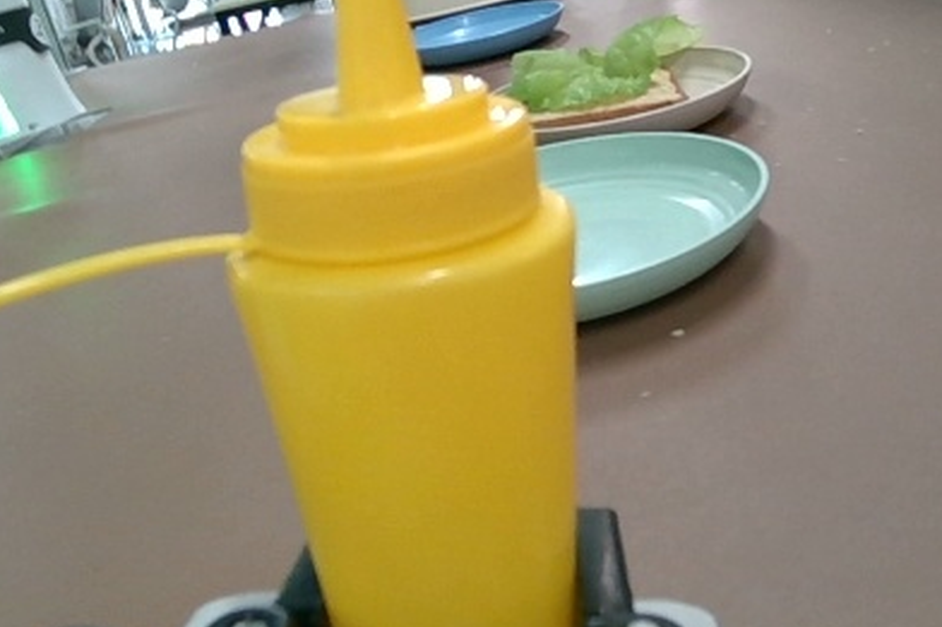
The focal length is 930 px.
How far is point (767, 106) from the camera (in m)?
0.615
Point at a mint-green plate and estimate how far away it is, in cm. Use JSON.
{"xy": [666, 205], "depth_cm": 46.7}
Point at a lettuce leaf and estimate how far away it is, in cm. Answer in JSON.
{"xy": [549, 80], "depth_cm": 64.5}
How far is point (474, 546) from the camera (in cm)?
11.1
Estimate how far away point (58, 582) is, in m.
0.293
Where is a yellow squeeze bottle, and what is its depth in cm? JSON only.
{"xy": [400, 267], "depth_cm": 9.8}
